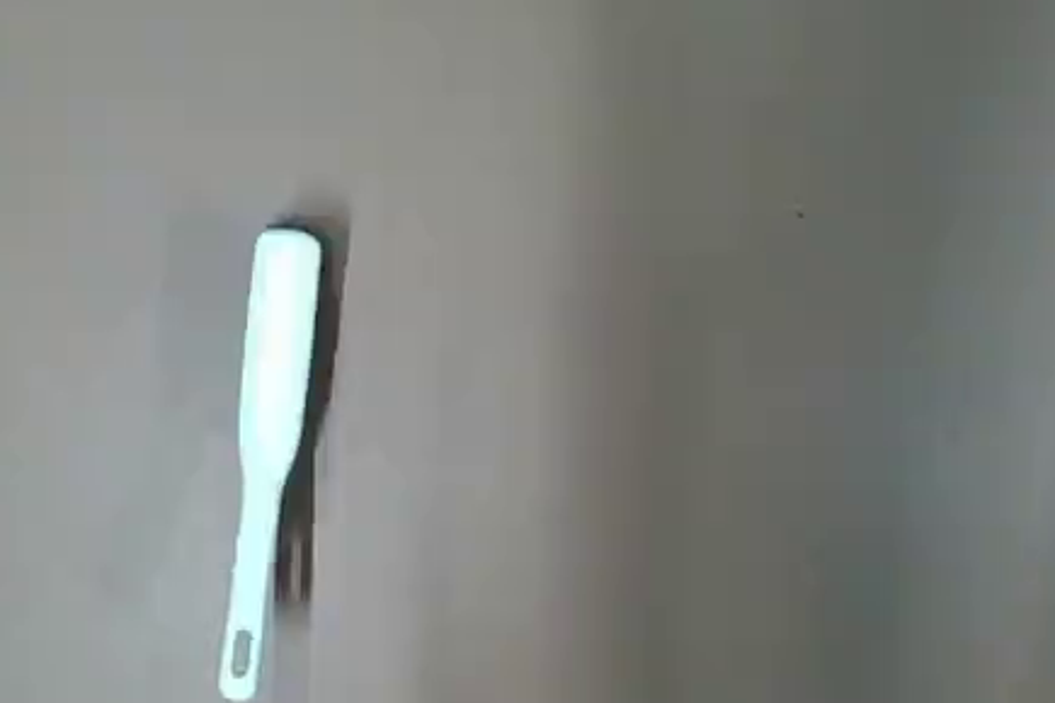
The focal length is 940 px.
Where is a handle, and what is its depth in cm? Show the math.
Location: (241, 663)
Edges: (236, 702), (263, 490)
Size in pixels = sqrt((263 - 236)^2 + (702 - 490)^2) = 214 px
Physical size ≈ 12.6 cm
Depth = focal length * physical size / size in pixels = 940 * 12.6 / 214 = 55.3 cm
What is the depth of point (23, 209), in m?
0.594
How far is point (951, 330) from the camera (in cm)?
59.4
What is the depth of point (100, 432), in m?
0.618
